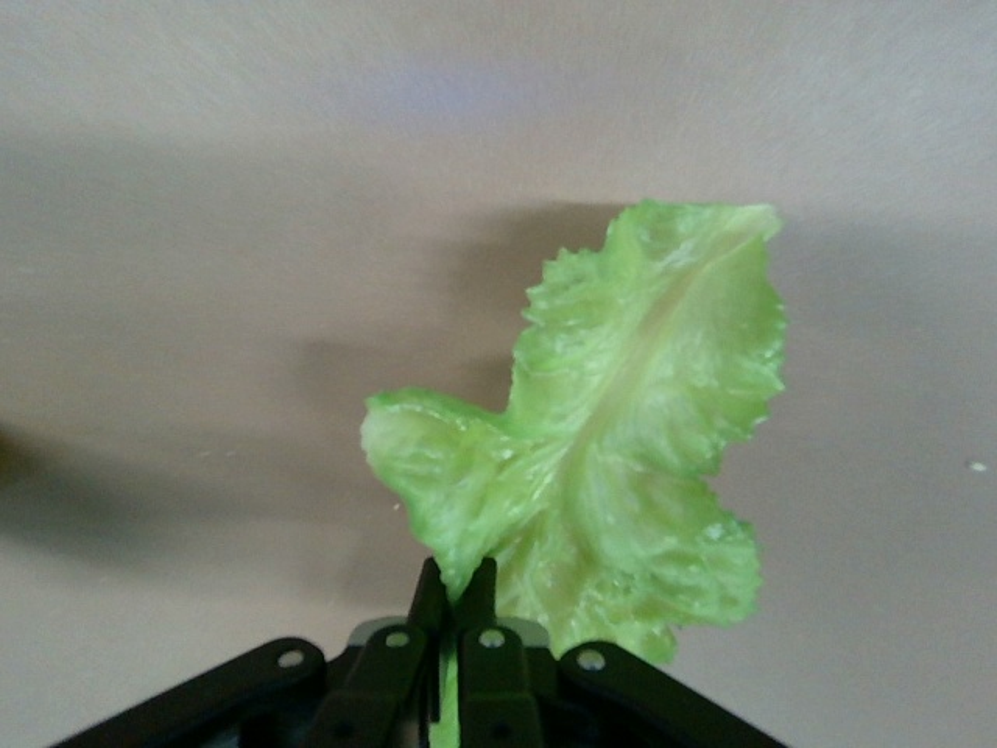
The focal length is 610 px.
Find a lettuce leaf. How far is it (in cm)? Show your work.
Location: (648, 351)
Endpoints: (369, 415), (750, 436)
Size in the image = √((750 - 369)² + (436 - 415)²) = 382 px
True size ≈ 9.6 cm
Depth = focal length · true size / size in the image = 610 · 9.6 / 382 = 15.3 cm
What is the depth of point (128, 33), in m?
0.154
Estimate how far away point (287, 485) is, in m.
0.205
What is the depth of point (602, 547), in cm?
15.0
